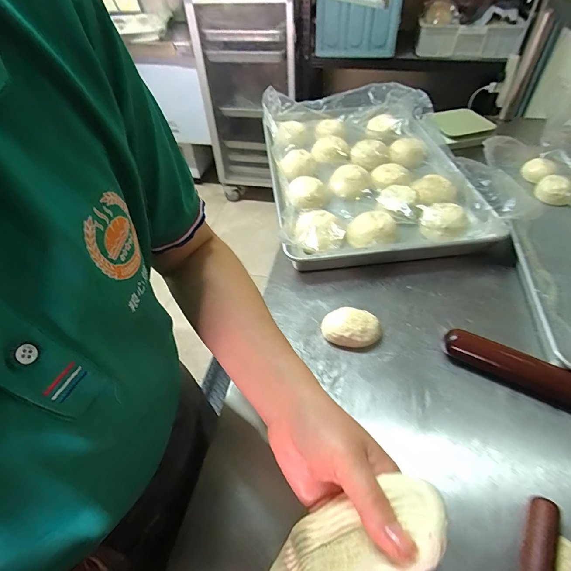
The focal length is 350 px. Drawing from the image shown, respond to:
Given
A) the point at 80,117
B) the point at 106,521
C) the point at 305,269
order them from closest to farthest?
the point at 80,117 → the point at 106,521 → the point at 305,269

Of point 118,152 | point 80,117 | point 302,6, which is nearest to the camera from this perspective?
point 80,117

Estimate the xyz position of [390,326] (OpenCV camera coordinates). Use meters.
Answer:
(0.163, 0.064, 0.544)

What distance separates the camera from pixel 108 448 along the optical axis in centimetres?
23.0

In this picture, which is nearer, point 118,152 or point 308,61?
point 118,152

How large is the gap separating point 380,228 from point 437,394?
300 millimetres

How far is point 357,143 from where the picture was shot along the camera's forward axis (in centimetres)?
86.0

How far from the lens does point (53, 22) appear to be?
181 millimetres

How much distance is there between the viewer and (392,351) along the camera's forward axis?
0.514m

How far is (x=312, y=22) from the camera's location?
166.6 centimetres

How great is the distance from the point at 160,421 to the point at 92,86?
0.798 ft

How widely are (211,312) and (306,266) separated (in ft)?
1.036

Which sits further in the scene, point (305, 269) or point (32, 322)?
point (305, 269)

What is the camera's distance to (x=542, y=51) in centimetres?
89.2

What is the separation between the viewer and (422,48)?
1.654m

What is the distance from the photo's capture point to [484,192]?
26.30 inches

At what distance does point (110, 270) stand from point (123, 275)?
0.012 m

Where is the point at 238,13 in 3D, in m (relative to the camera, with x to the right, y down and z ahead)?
(-0.218, -1.262, 1.620)

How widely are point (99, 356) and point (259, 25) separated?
1.820 meters

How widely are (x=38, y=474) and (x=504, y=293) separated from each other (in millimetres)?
635

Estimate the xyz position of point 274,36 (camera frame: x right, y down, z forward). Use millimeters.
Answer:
(-49, -1151, 1611)

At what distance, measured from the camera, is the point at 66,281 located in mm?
183

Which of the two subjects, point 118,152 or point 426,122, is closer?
point 118,152
